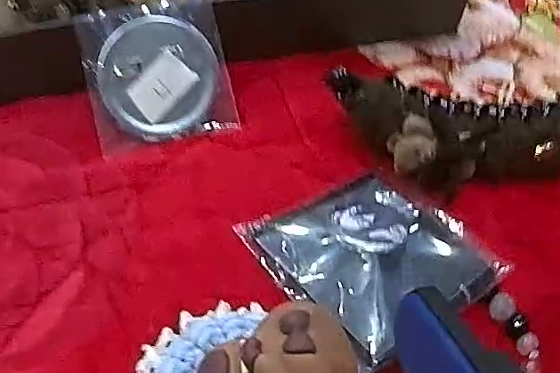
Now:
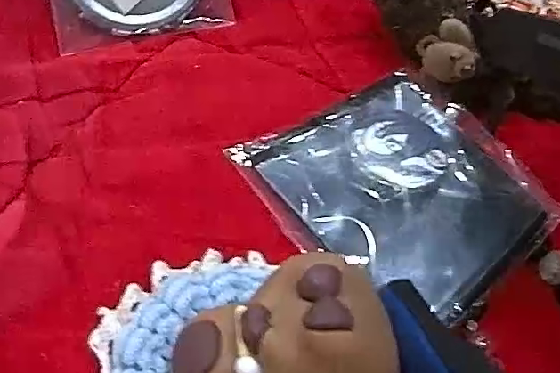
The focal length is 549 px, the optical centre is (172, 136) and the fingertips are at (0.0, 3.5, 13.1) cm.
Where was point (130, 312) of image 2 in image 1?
[165, 348]
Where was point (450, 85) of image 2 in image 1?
[416, 170]
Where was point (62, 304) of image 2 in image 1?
[114, 342]
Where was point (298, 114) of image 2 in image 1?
[290, 198]
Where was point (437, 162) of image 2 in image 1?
[398, 233]
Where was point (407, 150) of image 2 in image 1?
[374, 225]
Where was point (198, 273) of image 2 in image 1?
[213, 319]
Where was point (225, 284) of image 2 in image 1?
[233, 326]
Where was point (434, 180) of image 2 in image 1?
[395, 246]
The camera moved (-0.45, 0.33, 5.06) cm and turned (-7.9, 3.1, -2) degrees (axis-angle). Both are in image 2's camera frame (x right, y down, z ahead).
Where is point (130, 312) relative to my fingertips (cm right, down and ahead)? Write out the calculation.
In image 1: (165, 348)
Lens distortion: too large to triangulate
Depth by eye ≈ 11.2 cm
Right of the camera = (x - centre x) × depth / focal length = (130 - 172) × 11.2 / 549 = -0.9 cm
Down from the camera = (y - centre y) × depth / focal length = (312 - 136) × 11.2 / 549 = 3.6 cm
From the fingertips = (right, down, depth) - fingertips = (-0.9, 3.6, 11.2) - (0.0, 3.5, 13.1) = (-0.9, 0.1, -1.9) cm
Between the fingers? yes
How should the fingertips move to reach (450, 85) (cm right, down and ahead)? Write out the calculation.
In image 1: (416, 170)
Lens distortion: too large to triangulate
Depth by eye ≈ 16.6 cm
Right of the camera ≈ 9.3 cm
Down from the camera ≈ -1.7 cm
From the fingertips = (right, down, depth) - fingertips = (9.3, -1.7, 16.6) - (0.0, 3.5, 13.1) = (9.3, -5.2, 3.5) cm
Between the fingers? no
